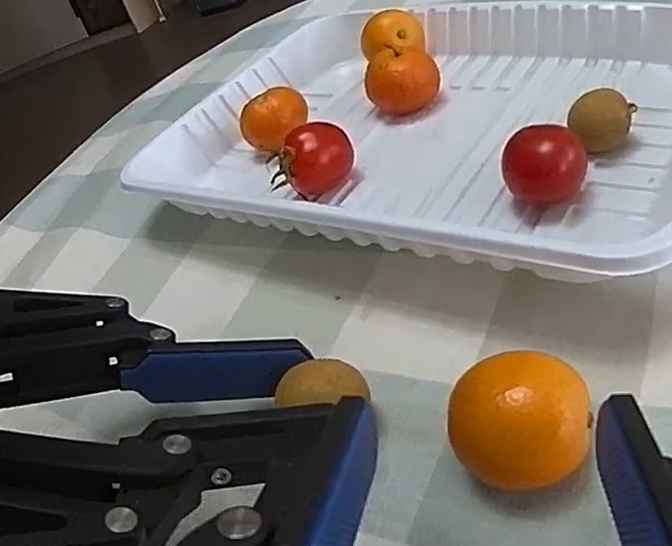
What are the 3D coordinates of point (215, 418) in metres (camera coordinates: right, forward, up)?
(-0.030, 0.141, -0.035)

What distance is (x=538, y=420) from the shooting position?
0.124 metres

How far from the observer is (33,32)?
336.6cm

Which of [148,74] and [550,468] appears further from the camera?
[148,74]

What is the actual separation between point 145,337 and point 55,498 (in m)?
0.069

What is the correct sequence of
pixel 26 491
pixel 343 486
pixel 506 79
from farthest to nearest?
pixel 506 79 → pixel 26 491 → pixel 343 486

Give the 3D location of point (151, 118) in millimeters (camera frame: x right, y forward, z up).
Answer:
(-156, 465, 122)

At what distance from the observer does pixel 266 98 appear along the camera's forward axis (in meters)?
0.312

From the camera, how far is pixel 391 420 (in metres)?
0.176

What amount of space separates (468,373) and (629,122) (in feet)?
0.450

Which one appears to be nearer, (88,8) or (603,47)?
(603,47)

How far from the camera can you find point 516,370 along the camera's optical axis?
5.23 inches

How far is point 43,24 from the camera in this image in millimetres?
3270

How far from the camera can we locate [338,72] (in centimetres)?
39.3

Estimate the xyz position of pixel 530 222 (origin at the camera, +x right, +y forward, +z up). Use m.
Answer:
(0.070, 0.209, 0.018)

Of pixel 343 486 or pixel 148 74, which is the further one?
pixel 148 74

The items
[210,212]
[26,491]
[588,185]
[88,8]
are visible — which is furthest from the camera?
[88,8]

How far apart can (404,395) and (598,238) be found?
84 mm

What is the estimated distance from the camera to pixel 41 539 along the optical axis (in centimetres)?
9.2

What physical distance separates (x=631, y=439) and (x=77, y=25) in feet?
12.344

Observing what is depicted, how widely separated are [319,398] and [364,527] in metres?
0.038

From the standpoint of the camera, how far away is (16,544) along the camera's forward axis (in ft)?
0.288

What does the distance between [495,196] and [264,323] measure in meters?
0.104
